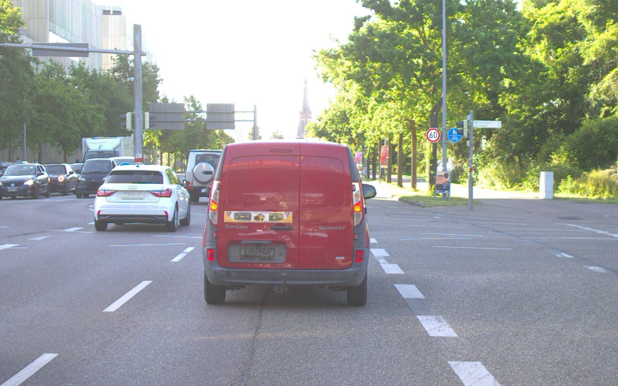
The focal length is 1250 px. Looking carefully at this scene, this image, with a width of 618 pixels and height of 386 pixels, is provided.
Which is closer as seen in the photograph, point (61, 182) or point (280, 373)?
point (280, 373)

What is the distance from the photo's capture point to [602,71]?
7213 cm

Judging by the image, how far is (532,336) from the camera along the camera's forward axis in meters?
11.1

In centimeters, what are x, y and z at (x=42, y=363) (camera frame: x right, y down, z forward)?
(-197, 126, 925)

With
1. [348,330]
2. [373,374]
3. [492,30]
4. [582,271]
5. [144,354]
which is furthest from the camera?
[492,30]

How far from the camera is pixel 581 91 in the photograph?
235 ft

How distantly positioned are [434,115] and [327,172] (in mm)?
47710

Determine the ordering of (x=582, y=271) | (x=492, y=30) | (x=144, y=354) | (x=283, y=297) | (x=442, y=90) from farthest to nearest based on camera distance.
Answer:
(x=442, y=90) > (x=492, y=30) > (x=582, y=271) > (x=283, y=297) > (x=144, y=354)

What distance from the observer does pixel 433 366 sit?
9.46 m

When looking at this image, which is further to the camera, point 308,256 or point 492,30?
point 492,30

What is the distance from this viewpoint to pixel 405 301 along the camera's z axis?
1368cm

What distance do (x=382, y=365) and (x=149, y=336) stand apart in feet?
7.69

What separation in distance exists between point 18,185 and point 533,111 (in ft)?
110

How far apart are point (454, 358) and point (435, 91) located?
4935 cm

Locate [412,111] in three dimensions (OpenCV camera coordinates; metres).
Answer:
(5.20, -4.08, 62.83)

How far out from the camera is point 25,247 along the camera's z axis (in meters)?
20.1

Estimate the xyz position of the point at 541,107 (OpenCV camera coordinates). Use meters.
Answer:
(13.27, -4.86, 71.52)

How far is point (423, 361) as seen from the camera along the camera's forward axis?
9701 millimetres

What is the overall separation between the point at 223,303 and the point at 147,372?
3649 mm

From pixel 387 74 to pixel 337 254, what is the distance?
43896 mm

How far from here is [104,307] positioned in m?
12.8

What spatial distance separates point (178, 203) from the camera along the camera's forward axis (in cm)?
2575

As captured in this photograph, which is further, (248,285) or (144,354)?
(248,285)
